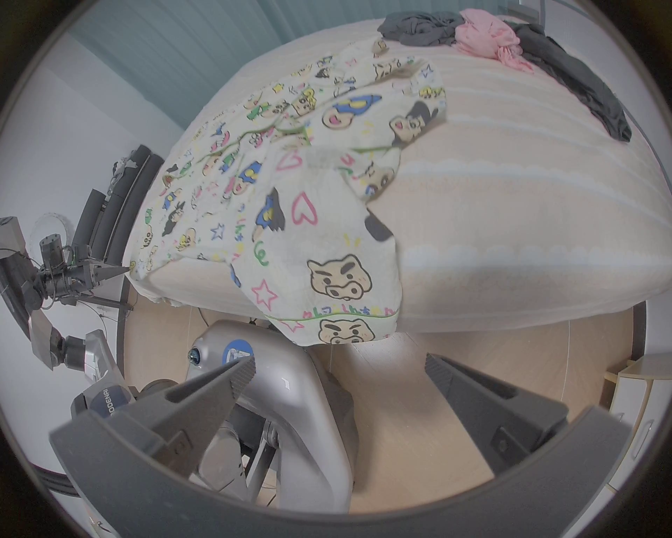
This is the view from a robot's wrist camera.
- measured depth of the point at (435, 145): 5.2 inches
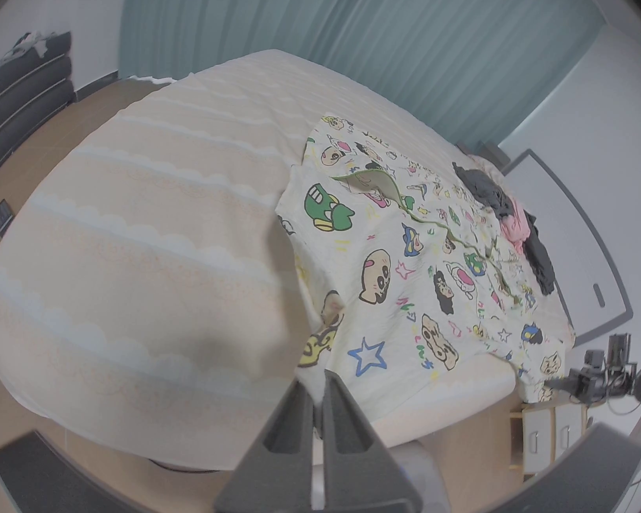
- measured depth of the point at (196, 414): 3.2 inches
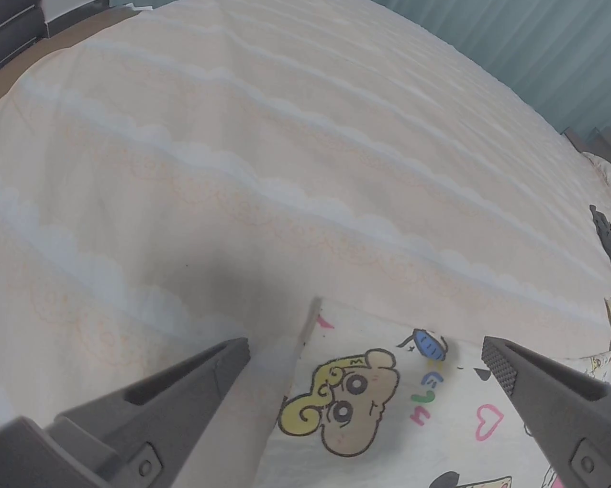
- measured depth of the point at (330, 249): 4.8 inches
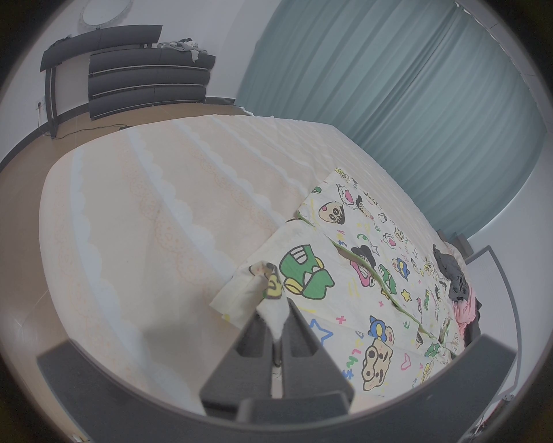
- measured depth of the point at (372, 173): 22.8 inches
